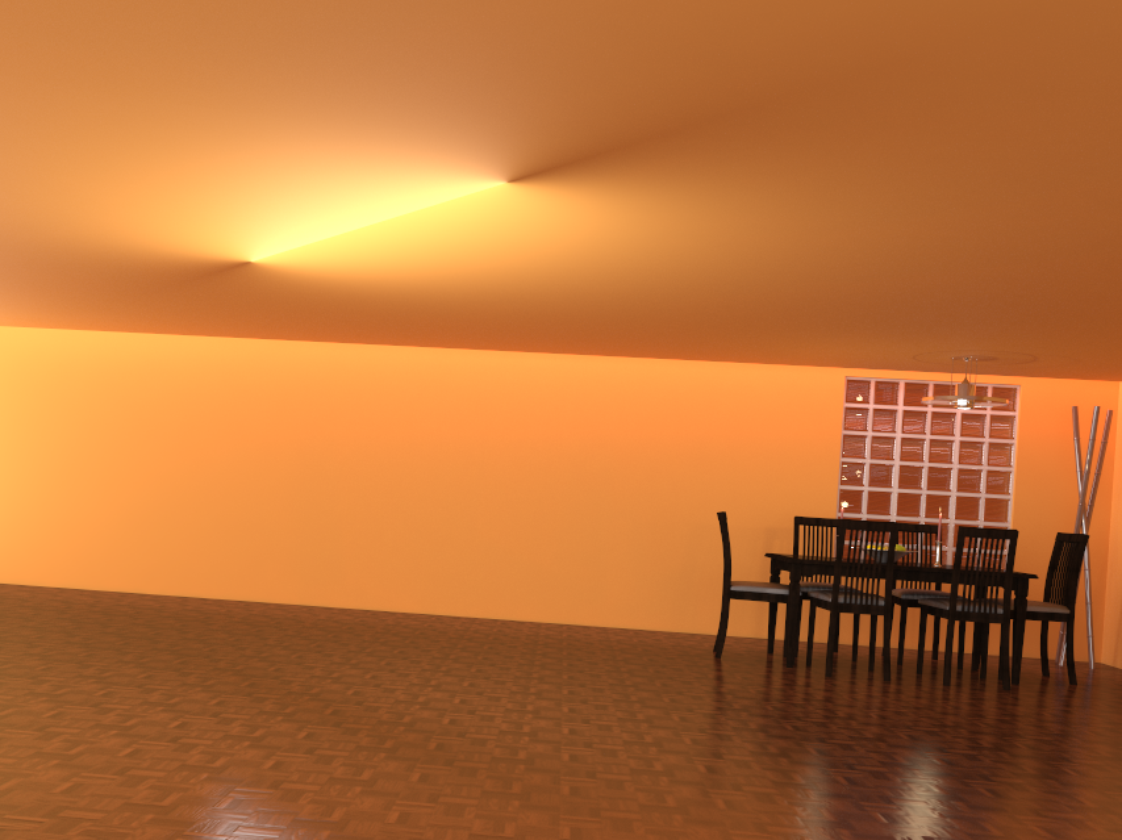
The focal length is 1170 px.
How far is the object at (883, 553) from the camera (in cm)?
639.5
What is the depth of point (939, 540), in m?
6.347
